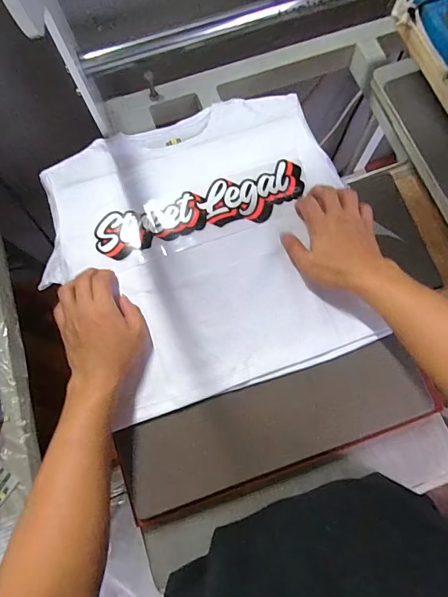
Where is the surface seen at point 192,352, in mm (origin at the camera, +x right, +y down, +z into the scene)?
(-41, 70, 480)

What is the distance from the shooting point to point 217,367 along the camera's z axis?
0.473m

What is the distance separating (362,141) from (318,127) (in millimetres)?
252

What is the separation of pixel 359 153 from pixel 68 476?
4.332 feet

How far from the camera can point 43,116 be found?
0.737 meters

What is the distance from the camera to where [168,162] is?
555mm

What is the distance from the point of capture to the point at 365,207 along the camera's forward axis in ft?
1.606

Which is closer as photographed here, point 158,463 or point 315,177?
point 158,463

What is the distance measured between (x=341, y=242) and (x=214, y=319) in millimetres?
189

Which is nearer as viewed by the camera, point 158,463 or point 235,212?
point 158,463

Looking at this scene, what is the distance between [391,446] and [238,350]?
0.758 feet

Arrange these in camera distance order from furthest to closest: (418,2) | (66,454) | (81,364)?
(418,2), (81,364), (66,454)

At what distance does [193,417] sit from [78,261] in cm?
26.7

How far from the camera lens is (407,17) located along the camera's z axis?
1.615 feet

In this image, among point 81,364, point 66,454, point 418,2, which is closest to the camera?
point 66,454

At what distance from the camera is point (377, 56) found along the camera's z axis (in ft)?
2.571

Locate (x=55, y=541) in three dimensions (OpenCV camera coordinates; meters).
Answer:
(-0.145, 0.209, 0.314)

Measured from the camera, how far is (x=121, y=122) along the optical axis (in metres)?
0.734

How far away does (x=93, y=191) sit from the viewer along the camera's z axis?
542mm

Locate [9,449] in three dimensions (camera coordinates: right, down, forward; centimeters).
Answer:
(-34.8, 24.5, 59.2)

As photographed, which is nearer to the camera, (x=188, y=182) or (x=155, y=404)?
(x=155, y=404)

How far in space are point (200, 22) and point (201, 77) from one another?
13.9 cm

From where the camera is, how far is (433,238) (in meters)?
0.648
